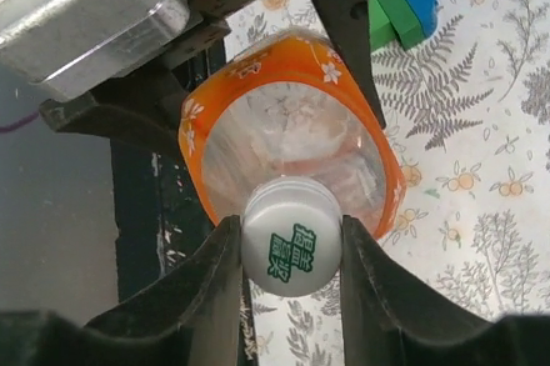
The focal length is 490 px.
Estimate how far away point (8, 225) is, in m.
0.555
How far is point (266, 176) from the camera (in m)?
0.175
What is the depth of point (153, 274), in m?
0.470
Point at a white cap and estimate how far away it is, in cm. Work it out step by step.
Location: (291, 245)
Endpoints: (291, 176), (291, 296)
Apparent size = 296 - 176 = 120 px
True size ~ 3.4 cm
Depth = focal length * true size / apparent size = 490 * 3.4 / 120 = 13.9 cm
